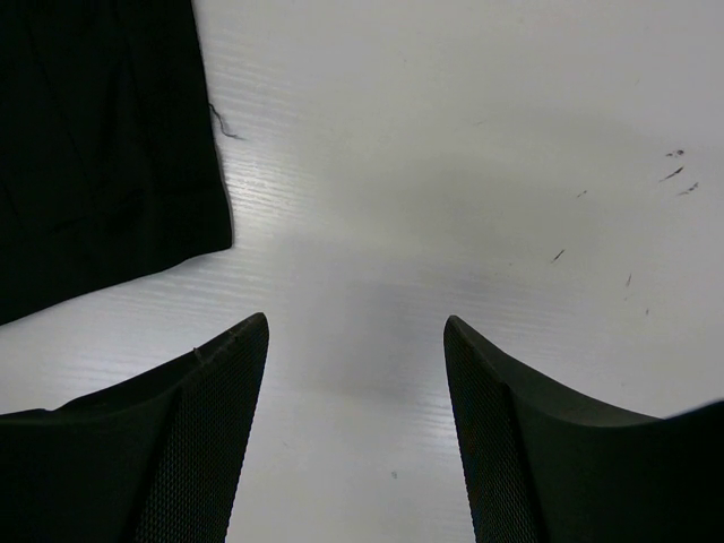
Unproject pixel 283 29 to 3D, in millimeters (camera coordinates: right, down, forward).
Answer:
(-44, -118, 219)

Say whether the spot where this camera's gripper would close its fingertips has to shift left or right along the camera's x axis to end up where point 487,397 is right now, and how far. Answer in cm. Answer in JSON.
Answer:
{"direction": "right", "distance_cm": 3.1}

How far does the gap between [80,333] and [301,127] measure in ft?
0.519

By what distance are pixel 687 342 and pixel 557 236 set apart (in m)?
0.109

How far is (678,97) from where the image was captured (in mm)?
243

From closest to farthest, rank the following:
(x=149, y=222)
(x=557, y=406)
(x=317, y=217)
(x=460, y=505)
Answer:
1. (x=557, y=406)
2. (x=149, y=222)
3. (x=317, y=217)
4. (x=460, y=505)

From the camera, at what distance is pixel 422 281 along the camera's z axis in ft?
0.805

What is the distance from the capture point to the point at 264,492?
0.839 feet

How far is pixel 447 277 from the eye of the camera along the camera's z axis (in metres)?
0.247

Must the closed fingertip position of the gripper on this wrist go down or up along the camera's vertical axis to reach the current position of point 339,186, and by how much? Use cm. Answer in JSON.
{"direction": "up", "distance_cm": 6.2}

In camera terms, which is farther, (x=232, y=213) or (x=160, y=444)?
(x=232, y=213)

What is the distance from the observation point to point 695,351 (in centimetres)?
26.9

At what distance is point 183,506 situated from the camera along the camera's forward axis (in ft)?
0.284

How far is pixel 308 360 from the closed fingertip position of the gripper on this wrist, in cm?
10.6

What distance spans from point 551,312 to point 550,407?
19.5 cm

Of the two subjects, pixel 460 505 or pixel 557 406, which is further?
pixel 460 505

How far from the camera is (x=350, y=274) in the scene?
0.241 m

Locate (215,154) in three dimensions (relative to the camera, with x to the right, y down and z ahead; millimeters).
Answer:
(-78, -57, 220)

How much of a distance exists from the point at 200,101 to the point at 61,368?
0.519 ft

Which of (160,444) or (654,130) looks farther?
(654,130)

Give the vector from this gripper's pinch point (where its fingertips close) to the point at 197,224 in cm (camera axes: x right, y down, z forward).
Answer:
(-8.0, -4.0, 6.7)

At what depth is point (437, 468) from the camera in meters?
0.264

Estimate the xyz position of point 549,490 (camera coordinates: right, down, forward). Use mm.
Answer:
(25, 31, 62)

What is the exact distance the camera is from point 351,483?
260 millimetres

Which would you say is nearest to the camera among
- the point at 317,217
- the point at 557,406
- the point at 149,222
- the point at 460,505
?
the point at 557,406

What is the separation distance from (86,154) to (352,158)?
0.420 feet

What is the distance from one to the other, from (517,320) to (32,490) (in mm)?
237
